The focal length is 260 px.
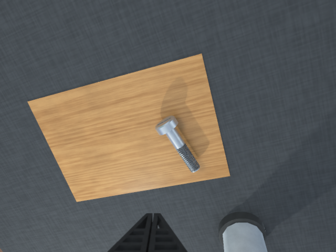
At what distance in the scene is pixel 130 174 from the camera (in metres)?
0.503

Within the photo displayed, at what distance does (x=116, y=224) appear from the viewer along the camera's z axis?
0.559 m

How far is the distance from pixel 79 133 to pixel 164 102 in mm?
172

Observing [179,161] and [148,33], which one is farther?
[179,161]

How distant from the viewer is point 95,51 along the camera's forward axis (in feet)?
1.382

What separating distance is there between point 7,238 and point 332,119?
2.399 feet

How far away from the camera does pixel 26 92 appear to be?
18.32 inches

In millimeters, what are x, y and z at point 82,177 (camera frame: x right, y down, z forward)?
(-171, 103, 520)

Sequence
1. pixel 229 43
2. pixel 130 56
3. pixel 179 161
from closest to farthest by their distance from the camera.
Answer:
pixel 229 43 < pixel 130 56 < pixel 179 161

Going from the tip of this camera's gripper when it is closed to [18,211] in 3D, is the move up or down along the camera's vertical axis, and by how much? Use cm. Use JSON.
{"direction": "down", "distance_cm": 13.2}

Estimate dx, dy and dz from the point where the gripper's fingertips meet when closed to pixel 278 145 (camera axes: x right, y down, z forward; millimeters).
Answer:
(198, -27, 274)

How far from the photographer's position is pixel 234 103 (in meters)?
0.426

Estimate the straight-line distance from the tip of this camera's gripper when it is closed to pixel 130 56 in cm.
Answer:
30.5

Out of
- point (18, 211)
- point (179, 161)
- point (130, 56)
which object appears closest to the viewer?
point (130, 56)

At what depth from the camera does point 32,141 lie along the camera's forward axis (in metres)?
0.504

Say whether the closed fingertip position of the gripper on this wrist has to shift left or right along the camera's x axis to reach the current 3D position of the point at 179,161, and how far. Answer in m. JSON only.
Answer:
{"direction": "right", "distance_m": 0.030}

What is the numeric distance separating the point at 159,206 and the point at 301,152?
0.937ft

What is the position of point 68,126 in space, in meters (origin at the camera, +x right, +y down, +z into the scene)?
(-0.183, 0.001, 0.479)

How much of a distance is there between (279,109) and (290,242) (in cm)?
28.5

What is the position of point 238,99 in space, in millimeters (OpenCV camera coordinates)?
(115, -42, 423)

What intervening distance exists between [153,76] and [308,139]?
0.913 ft

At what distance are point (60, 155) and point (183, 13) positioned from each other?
1.129 feet

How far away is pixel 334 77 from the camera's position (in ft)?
1.286

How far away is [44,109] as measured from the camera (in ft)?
1.550

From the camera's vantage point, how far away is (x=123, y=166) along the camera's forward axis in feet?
1.633

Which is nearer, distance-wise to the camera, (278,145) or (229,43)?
(229,43)

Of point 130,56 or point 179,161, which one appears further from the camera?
point 179,161
